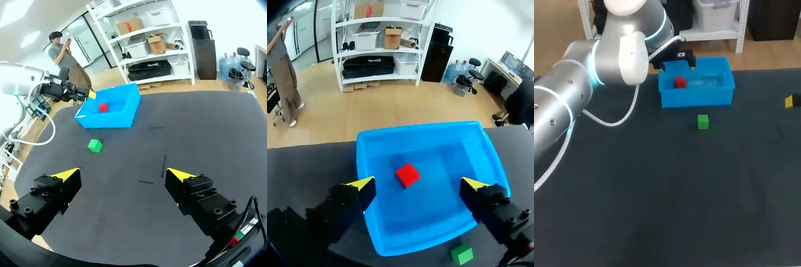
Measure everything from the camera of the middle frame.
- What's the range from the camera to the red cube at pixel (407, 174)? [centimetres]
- ~17.0 centimetres
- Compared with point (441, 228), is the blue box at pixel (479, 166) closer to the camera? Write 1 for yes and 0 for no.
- 0
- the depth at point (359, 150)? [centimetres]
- ~14.5 centimetres
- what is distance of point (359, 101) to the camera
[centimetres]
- ~132.4 centimetres
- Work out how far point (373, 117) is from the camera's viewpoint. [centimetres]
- ~120.5 centimetres
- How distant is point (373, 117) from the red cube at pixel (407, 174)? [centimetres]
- ~110.1 centimetres
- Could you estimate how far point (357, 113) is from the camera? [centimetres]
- ~122.3 centimetres
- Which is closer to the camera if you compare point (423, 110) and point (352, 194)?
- point (352, 194)
